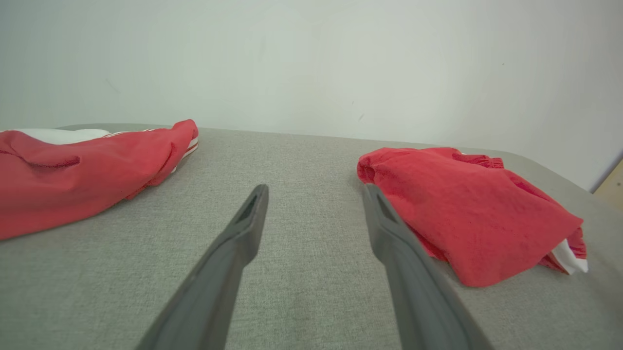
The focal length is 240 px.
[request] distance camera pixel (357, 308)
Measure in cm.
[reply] Close to 16.6 cm.
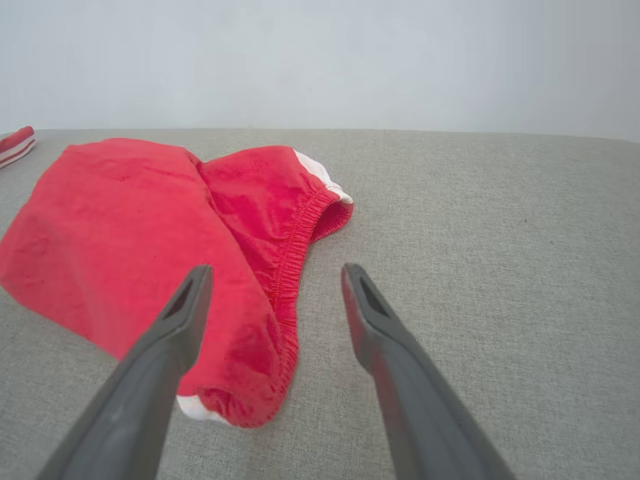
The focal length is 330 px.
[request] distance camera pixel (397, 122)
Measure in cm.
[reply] Close to 53.8 cm.
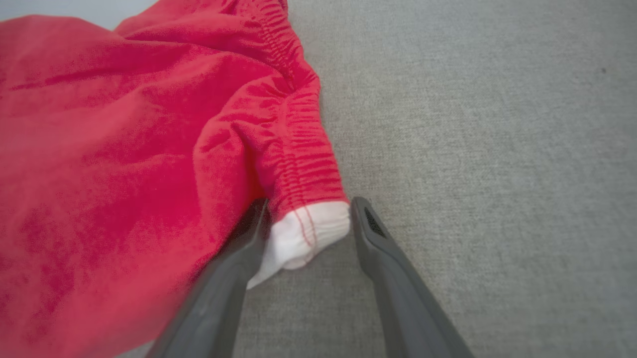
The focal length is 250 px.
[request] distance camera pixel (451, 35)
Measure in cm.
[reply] Close to 13.6 cm.
